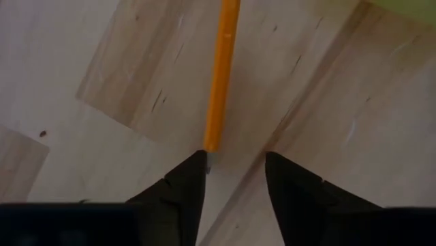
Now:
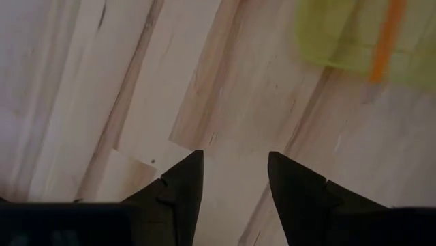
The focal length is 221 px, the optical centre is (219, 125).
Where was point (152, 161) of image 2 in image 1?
[42, 134]
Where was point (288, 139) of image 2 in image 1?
[281, 118]
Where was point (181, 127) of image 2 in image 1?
[102, 77]
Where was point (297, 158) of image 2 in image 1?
[289, 148]
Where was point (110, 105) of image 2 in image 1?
out of view
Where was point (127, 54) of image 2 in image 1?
out of view
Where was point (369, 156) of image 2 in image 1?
[386, 155]
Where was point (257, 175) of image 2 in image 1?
[225, 170]
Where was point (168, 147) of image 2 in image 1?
[75, 110]
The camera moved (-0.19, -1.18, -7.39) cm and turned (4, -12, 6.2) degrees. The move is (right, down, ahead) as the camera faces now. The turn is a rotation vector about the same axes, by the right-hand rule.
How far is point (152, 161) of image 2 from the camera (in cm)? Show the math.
Same point in image 1: (42, 134)
Lens distortion: small
Without the rotation = (42, 134) rotated by (-4, 12, -6.2) degrees = (109, 162)
Parallax in x = 109 − 152 = -43 px
Pixels from centre = 109 − 219 = -110 px
Depth = (focal length × move right − pixels from centre × move ahead) ÷ parallax = (221 × (-0.19) − (-110) × (-7.39)) ÷ (-43) = (-41.99 − 812.9) ÷ (-43) = -854.89 ÷ (-43) = 19.9 cm
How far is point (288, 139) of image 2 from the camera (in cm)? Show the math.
Same point in image 1: (281, 118)
Lens distortion: small
Without the rotation = (281, 118) rotated by (-4, 12, -6.2) degrees = (334, 124)
Parallax in x = 334 − 288 = 46 px
Pixels from centre = 334 − 219 = 115 px
Depth = (focal length × move right − pixels from centre × move ahead) ÷ parallax = (221 × (-0.19) − 115 × (-7.39)) ÷ 46 = (-41.99 − (-849.85)) ÷ 46 = 807.86 ÷ 46 = 17.6 cm
